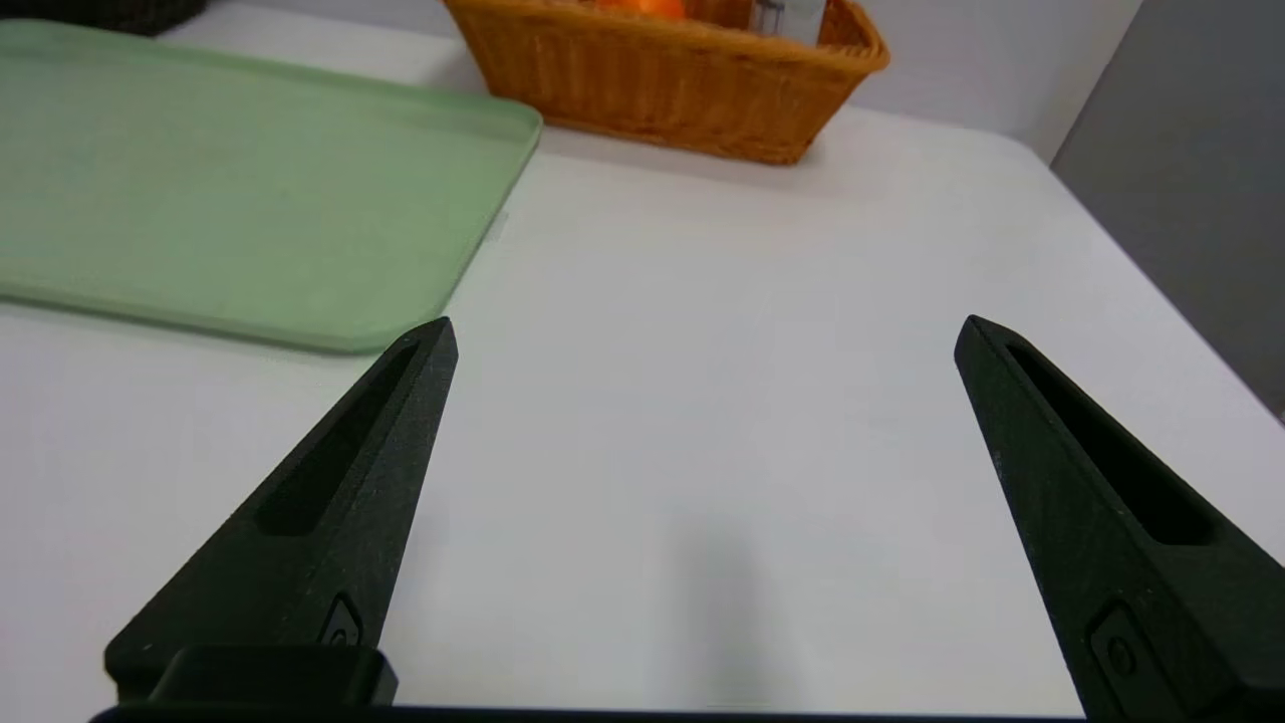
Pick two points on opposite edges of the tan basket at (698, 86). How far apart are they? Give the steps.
Actual size ≈ 24.4 cm
Edge pixels: (487, 81), (860, 81)
Size in the image = 860 − 487 = 373 px
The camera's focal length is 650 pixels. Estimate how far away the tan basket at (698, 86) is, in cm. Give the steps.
Depth = focal length × actual size / size in the image = 650 × 24.4 / 373 = 42.5 cm
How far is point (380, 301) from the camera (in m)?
0.288
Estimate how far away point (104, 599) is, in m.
0.178
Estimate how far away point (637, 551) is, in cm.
21.3
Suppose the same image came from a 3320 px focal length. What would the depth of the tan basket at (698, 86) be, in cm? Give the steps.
Depth = focal length × actual size / size in the image = 3320 × 24.4 / 373 = 217.2 cm
